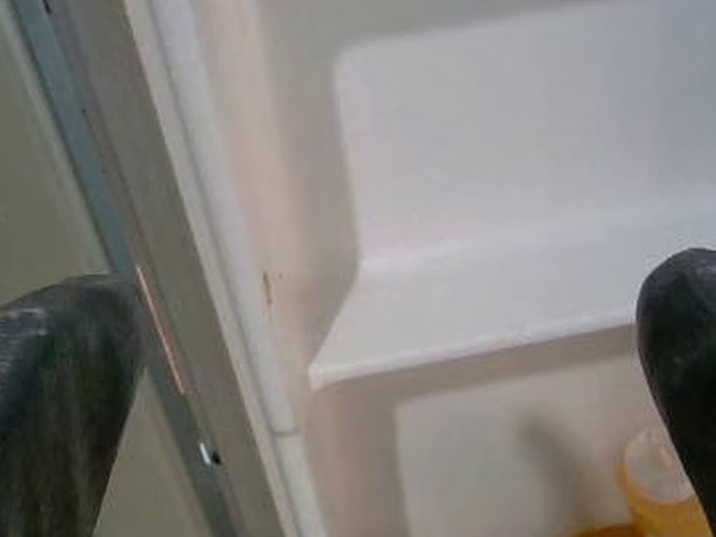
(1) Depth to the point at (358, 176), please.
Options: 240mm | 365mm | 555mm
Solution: 365mm
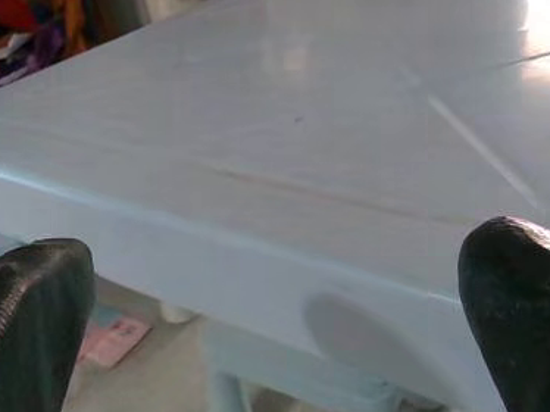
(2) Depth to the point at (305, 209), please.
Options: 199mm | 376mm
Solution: 199mm
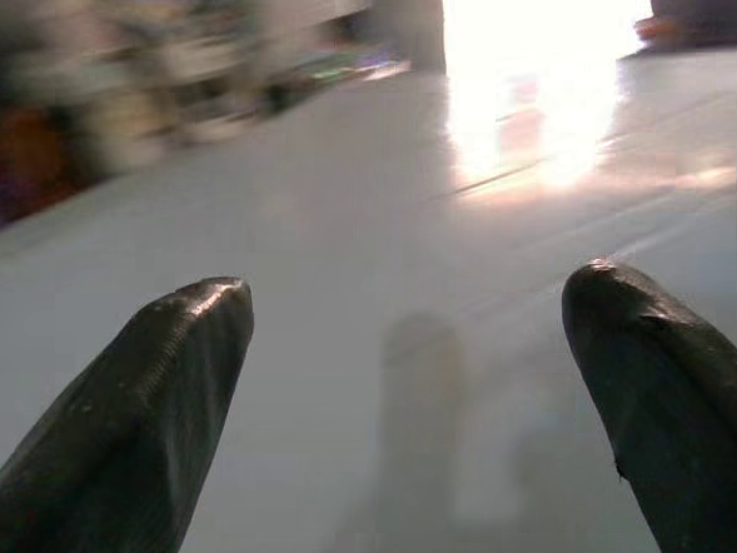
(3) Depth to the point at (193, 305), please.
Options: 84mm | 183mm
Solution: 84mm
